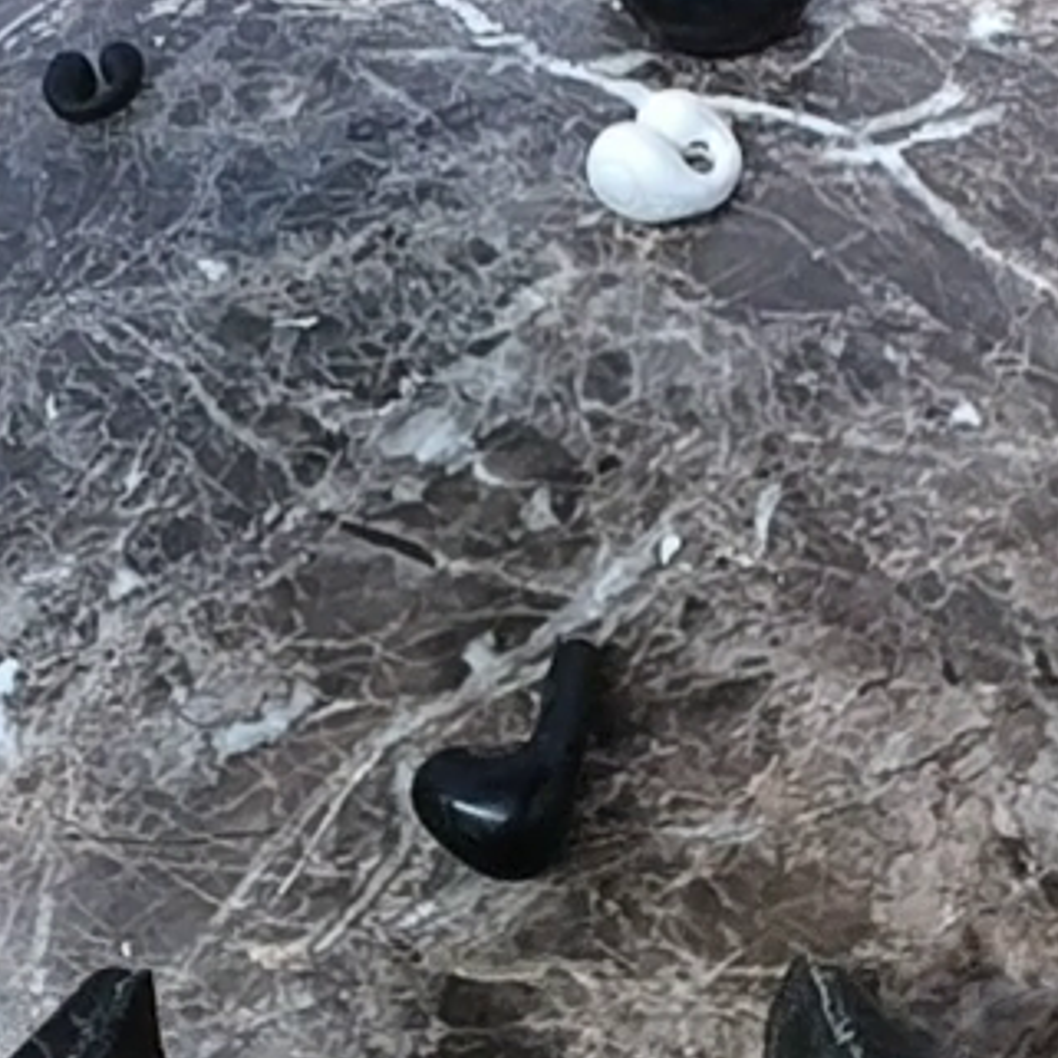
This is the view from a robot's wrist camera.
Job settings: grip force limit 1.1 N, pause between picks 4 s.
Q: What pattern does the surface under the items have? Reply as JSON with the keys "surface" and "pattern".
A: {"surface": "grey and brown", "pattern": "marble-like with pale veins"}
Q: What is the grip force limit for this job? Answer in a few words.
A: 1.1 N
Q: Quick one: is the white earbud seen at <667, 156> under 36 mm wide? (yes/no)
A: Yes.
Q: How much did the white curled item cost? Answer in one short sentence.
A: I can't tell its price from a photo.
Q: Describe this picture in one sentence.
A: A glossy black stemmed earbud, a white curled clip-like item and a smaller black curled one lie on a dark marbled surface, with part of a dark rounded object at the top edge and two dark gripper tips at the bottom.
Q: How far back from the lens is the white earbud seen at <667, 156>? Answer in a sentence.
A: The camera is separated from the white earbud seen at <667, 156> by 174 mm.
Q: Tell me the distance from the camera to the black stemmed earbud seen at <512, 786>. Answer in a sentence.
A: Seen from the camera, the black stemmed earbud seen at <512, 786> lies at a depth of 116 mm.
